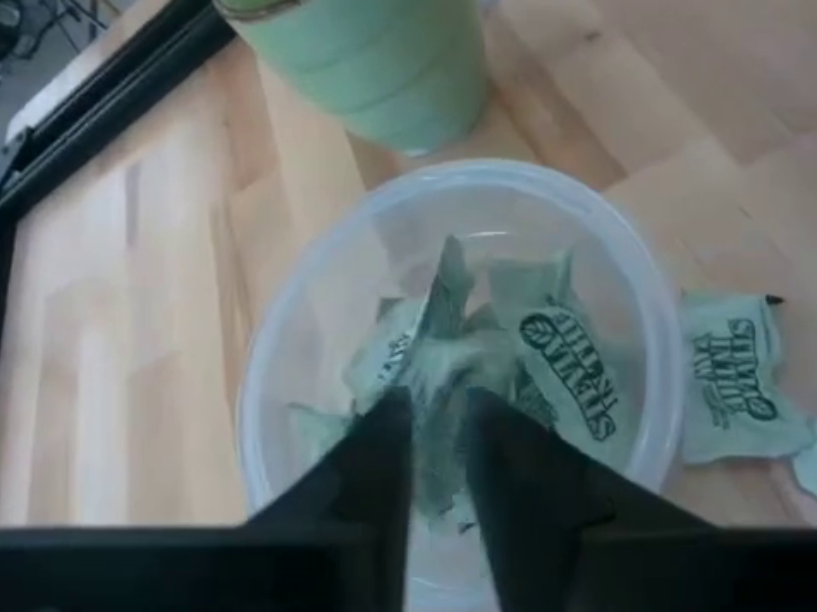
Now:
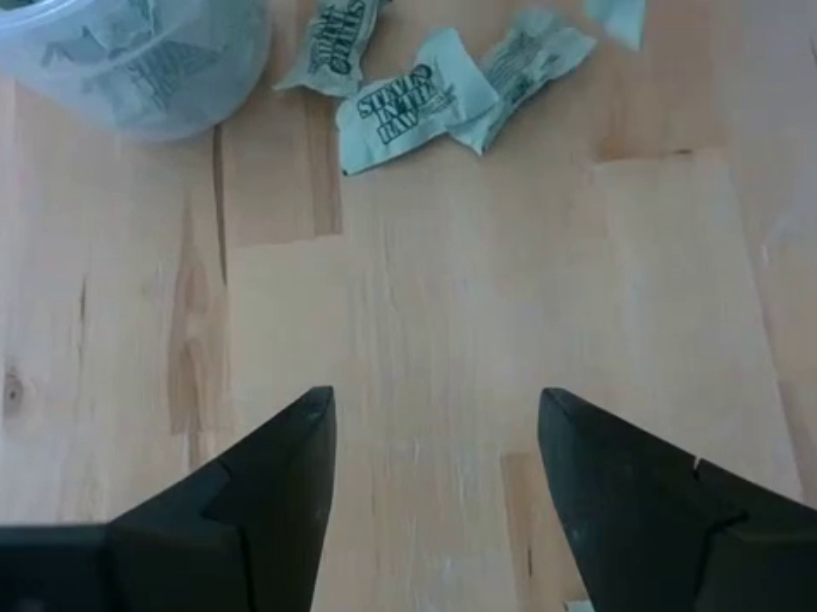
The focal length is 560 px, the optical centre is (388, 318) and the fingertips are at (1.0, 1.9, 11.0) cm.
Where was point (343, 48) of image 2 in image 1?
[748, 382]
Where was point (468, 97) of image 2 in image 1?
out of view
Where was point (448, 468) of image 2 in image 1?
out of view
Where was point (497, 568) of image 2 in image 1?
out of view
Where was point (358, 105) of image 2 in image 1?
out of view
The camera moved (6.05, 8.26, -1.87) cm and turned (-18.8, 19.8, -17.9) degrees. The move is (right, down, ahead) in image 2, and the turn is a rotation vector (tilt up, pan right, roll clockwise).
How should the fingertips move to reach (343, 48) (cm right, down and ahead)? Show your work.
Same point in image 1: (748, 382)
Lens distortion: small
Without the rotation = (748, 382) rotated by (18.8, -19.8, 17.9) degrees = (512, 267)
Disparity in y = 267 − 48 = 219 px
Pixels from centre = 267 − 318 = -51 px
Depth = (focal length × move down − pixels from centre × move ahead) / disparity = (560 × 8.26 − (-51) × (-1.87)) / 219 = (4625.6 − 95.37) / 219 = 4530.23 / 219 = 20.7 cm
Right of the camera = (x − centre x) × depth / focal length = (343 − 388) × 20.7 / 560 = -1.7 cm
Down from the camera = (y − centre y) × depth / focal length = (48 − 318) × 20.7 / 560 = -10.0 cm
Offset = (right, down, depth) − fingertips = (-1.7, -10.0, 20.7) − (1.0, 1.9, 11.0) = (-2.7, -11.9, 9.7) cm
Between the fingers? no
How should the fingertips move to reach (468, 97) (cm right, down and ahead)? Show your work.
Same point in image 1: out of view, so can't triangulate
Estimated depth ≈ 19.1 cm
Right of the camera = (x − centre x) × depth / focal length = (468 − 388) × 19.1 / 560 = 2.7 cm
Down from the camera = (y − centre y) × depth / focal length = (97 − 318) × 19.1 / 560 = -7.5 cm
Offset = (right, down, depth) − fingertips = (2.7, -7.5, 19.1) − (1.0, 1.9, 11.0) = (1.7, -9.4, 8.1) cm
Between the fingers? no
